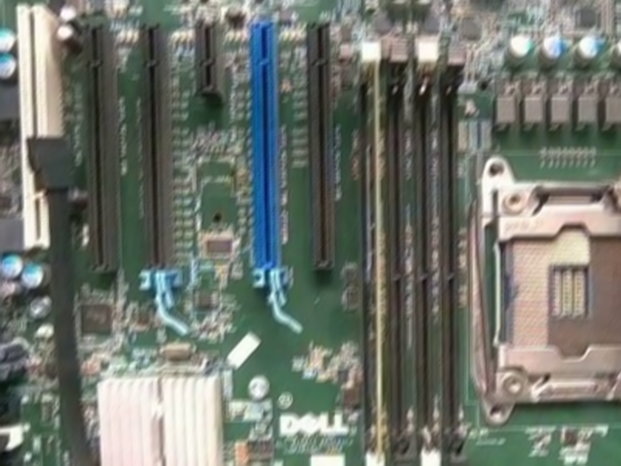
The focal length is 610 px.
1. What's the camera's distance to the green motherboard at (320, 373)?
9.2 in
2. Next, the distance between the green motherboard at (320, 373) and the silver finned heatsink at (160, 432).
2.5 in
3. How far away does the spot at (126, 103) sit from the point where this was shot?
9.5 in
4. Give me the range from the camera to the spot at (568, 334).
9.0 in
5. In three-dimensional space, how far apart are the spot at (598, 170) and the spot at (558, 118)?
1.1 in
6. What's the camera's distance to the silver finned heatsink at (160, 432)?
9.0 in
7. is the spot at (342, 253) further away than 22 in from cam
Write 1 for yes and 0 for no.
0
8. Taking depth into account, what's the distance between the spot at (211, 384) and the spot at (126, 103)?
4.4 in
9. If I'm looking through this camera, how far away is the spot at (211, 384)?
8.9 in
